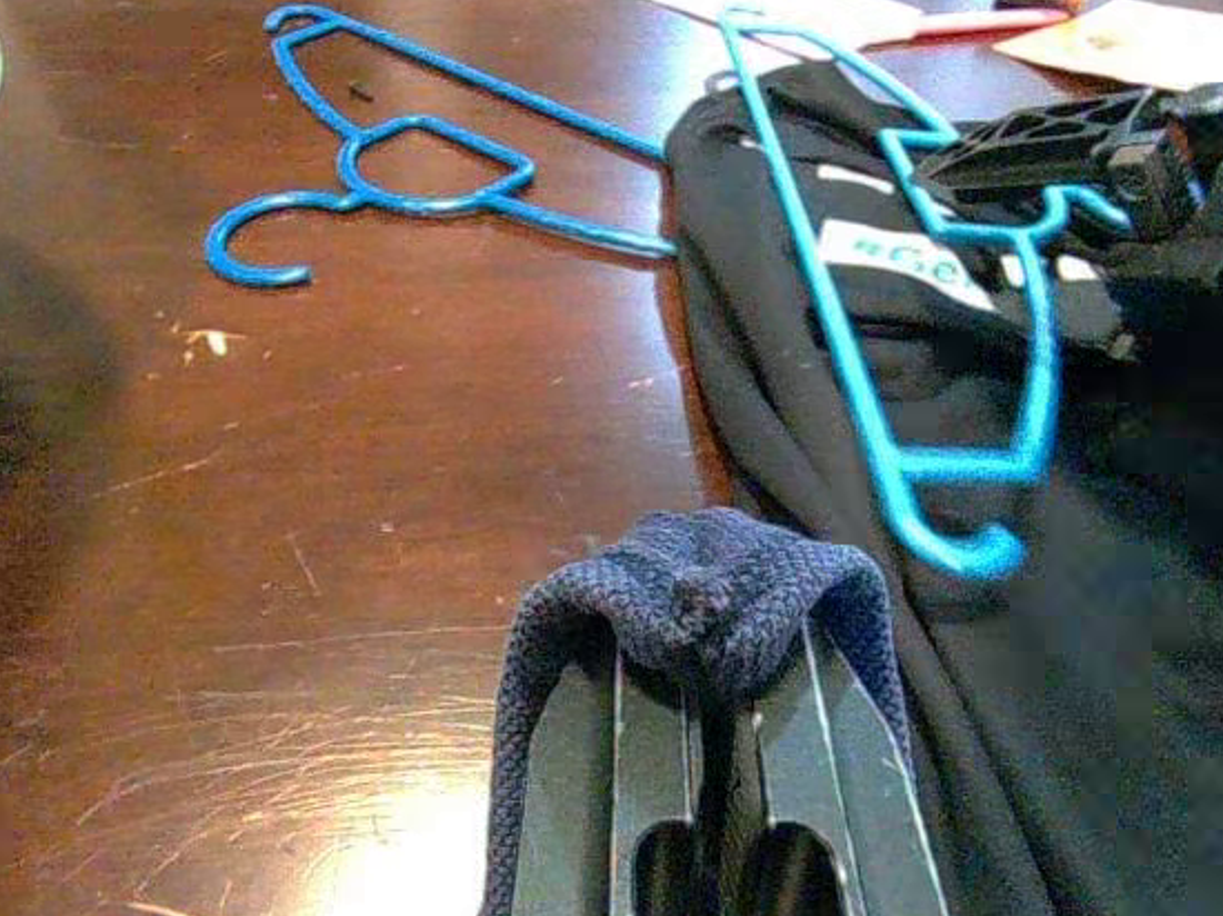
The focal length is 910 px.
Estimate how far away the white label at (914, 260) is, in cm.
30.3
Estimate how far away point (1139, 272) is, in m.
0.24
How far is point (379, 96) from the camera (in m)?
0.43
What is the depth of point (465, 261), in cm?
33.7
